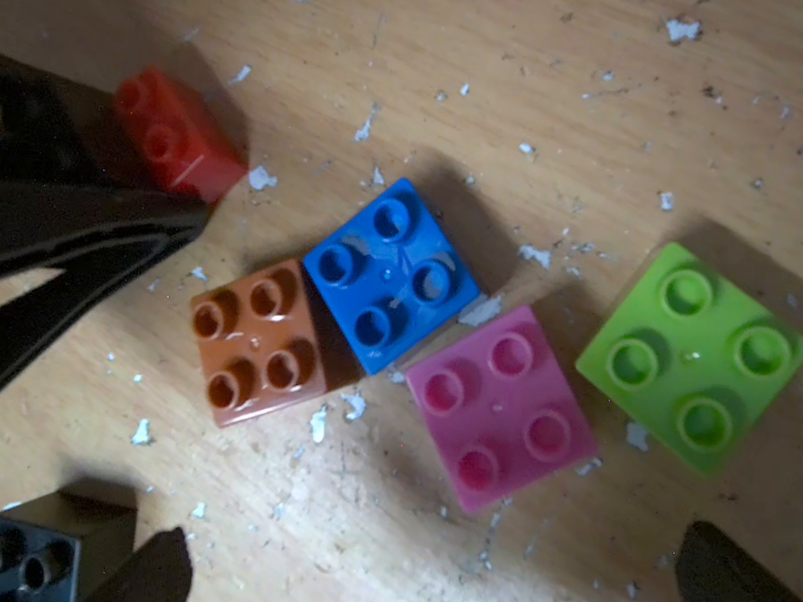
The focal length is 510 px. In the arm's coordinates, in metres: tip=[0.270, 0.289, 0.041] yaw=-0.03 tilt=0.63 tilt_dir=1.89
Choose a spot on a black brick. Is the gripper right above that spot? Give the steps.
Black brick: at (34, 570)
Where the gripper would land: (456, 496)
Offset right in the picture ≈ -0.107 m
Offset up in the picture ≈ -0.019 m
Picture right, in the arm's axes = (cos(yaw), sin(yaw)) = (cos(-0.03), sin(-0.03)) = (1.000, -0.030)
Picture up, in the arm's axes = (-sin(yaw), cos(yaw)) = (0.030, 1.000)
Move = offset right * picture right + offset up * picture up = -0.107 * (1.000, -0.030) + (-0.019) * (0.030, 1.000) = (-0.108, -0.016) m
Target = tip + move = (0.270, 0.289) + (-0.108, -0.016) = (0.162, 0.273) m
Length of the move = sqrt((-0.108)^2 + (-0.016)^2) = 0.109 m
Lined up (within 0.02 m)? 0.109 >= 0.02, so no
